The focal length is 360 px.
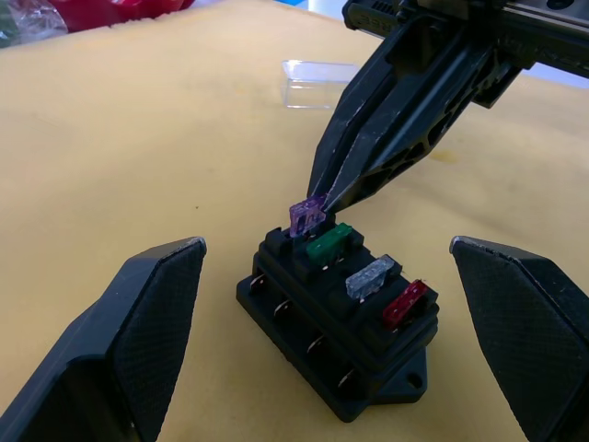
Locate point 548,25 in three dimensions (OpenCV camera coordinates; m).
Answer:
(0.074, -0.056, 0.105)

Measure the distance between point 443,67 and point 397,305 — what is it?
0.254 feet

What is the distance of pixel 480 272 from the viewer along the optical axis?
0.295 ft

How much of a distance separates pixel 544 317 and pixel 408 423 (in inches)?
2.88

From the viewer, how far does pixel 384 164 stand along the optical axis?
0.122m

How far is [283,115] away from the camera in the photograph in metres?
0.272

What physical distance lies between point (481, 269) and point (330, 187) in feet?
0.199

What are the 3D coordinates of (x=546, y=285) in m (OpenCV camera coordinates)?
(0.047, 0.013, 0.068)

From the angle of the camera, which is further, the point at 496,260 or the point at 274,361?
the point at 274,361

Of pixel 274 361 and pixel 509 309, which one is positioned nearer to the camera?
pixel 509 309

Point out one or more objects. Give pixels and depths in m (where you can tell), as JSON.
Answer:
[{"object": "red fuse", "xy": [405, 304], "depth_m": 0.109}, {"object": "grey-white fuse", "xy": [370, 275], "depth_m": 0.115}, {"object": "clear cover", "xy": [317, 83]}, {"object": "purple fuse", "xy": [307, 216], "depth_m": 0.133}, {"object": "green fuse", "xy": [329, 246], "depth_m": 0.123}, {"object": "black fuse box", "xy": [340, 341], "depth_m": 0.115}]

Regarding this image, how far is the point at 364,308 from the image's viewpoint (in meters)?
0.116

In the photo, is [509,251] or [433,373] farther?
[433,373]

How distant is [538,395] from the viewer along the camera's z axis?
67 mm

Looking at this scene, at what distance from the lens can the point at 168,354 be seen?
0.254 ft

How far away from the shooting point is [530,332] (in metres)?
0.069

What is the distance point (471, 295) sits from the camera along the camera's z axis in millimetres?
96
